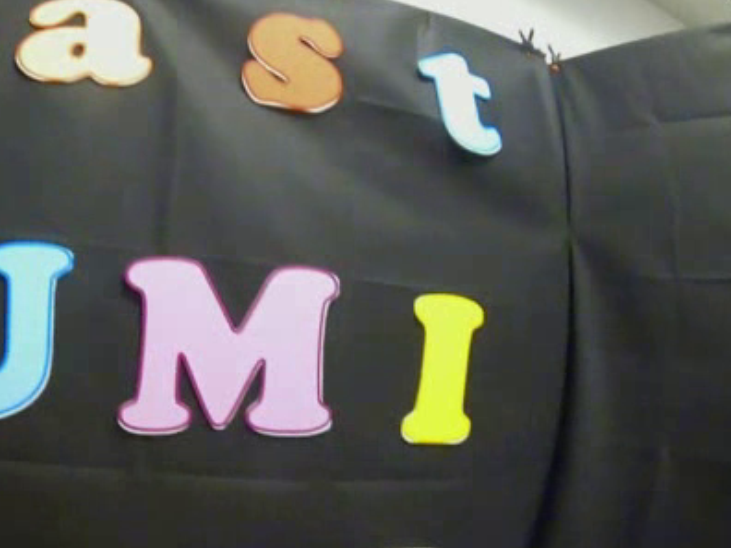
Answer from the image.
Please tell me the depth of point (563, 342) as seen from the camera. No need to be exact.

Approximately 1.23 metres

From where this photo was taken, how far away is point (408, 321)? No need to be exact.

Approximately 1.08 metres

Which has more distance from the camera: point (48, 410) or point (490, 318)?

Point (490, 318)

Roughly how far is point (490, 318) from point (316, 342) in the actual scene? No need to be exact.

Approximately 0.37 metres

